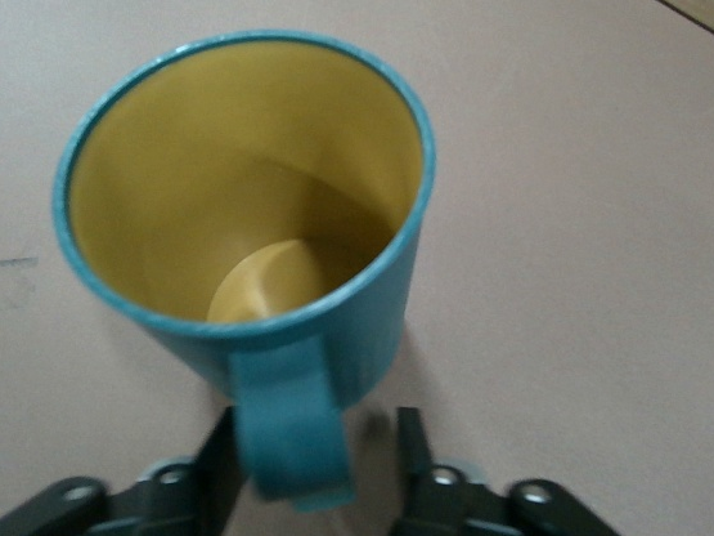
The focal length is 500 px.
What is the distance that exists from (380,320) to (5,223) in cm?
19.2

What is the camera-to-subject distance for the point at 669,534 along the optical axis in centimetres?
15.2

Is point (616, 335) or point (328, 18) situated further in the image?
point (328, 18)

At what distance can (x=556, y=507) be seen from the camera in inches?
4.08

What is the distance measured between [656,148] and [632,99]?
0.106ft

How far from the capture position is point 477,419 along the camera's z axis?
6.72 inches

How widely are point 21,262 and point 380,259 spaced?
0.184 meters

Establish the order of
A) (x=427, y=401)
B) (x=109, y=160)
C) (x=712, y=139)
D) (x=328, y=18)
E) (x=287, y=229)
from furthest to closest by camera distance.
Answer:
(x=328, y=18) → (x=712, y=139) → (x=287, y=229) → (x=427, y=401) → (x=109, y=160)

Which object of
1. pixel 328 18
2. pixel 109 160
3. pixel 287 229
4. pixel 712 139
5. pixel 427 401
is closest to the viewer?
pixel 109 160

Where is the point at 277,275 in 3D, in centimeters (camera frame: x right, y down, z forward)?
(-3.2, 0.3, 19.9)

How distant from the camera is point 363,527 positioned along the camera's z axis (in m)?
0.156

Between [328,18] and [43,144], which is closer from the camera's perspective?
[43,144]

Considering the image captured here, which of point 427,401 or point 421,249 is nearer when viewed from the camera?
point 427,401

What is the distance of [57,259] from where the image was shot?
0.207 meters

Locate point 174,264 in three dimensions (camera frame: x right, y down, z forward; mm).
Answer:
(-59, -1, 160)

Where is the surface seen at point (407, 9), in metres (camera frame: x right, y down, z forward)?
(0.029, -0.149, 0.284)

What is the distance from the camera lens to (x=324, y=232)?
0.198 metres

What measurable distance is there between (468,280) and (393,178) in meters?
0.075

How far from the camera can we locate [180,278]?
165mm

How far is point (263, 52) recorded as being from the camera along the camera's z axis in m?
0.124

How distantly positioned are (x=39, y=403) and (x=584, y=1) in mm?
335

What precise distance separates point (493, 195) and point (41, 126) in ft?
0.730

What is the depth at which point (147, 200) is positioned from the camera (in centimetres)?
13.6
